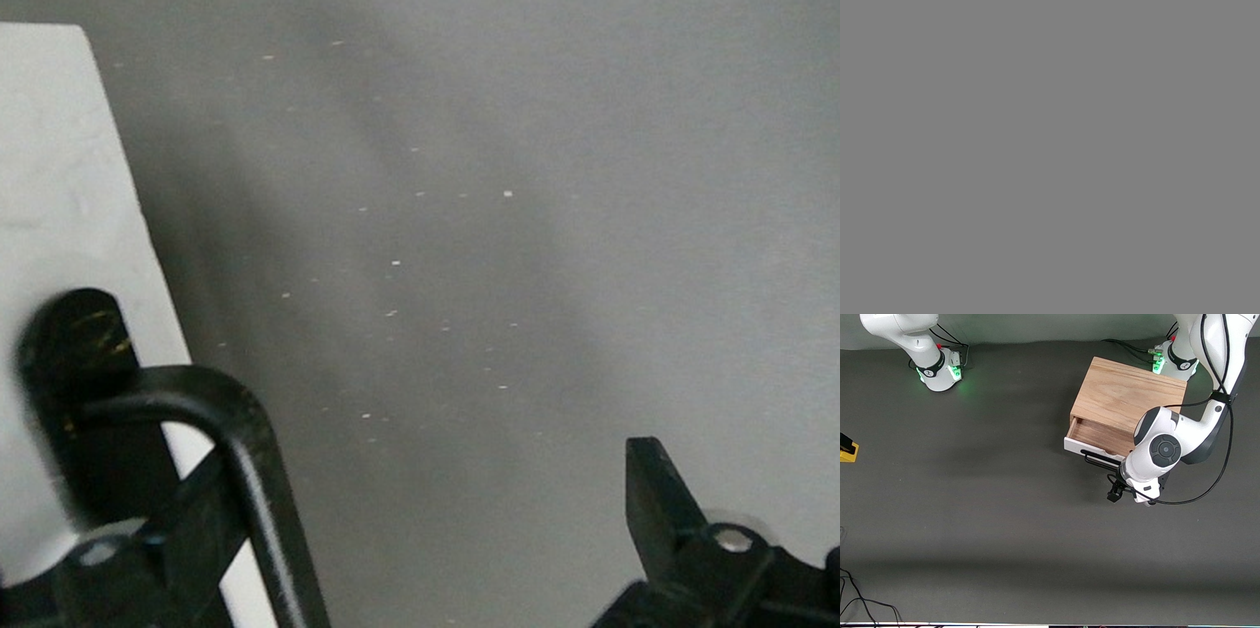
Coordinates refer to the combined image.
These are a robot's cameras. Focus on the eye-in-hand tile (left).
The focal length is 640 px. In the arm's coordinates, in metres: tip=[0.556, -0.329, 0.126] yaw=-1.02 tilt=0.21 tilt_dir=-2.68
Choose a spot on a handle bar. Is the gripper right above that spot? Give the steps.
Handle bar: at (255, 480)
Where the gripper would land: (465, 292)
Gap right in the picture ≈ -0.038 m
Gap up in the picture ≈ 0.019 m, after correcting for the viewing angle (in raw pixels, the point is below the landing spot)
Picture right, in the arm's axes = (cos(yaw), sin(yaw)) = (cos(-1.02), sin(-1.02)) = (0.523, -0.852)
Picture up, in the arm's axes = (-sin(yaw), cos(yaw)) = (0.852, 0.523)
Move = gap right · picture right + gap up · picture up = -0.038 · (0.523, -0.852) + 0.019 · (0.852, 0.523) = (-0.004, 0.042) m
New position = tip + move = (0.556, -0.329) + (-0.004, 0.042) = (0.552, -0.287) m
Distance to move = √((-0.004)² + 0.042²) = 0.042 m
Lined up (within 0.02 m)? 0.042 ≥ 0.02, so no
